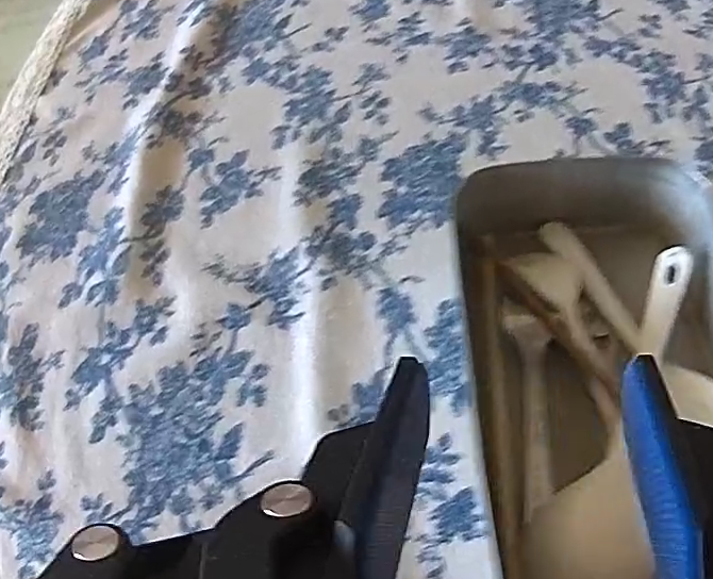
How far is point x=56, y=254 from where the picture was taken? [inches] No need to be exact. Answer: The depth is 15 inches.
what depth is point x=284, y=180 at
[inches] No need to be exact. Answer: Roughly 15 inches.
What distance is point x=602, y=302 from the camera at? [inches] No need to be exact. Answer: 12 inches, roughly.
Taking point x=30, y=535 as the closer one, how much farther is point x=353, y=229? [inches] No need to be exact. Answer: Something like 3 inches.
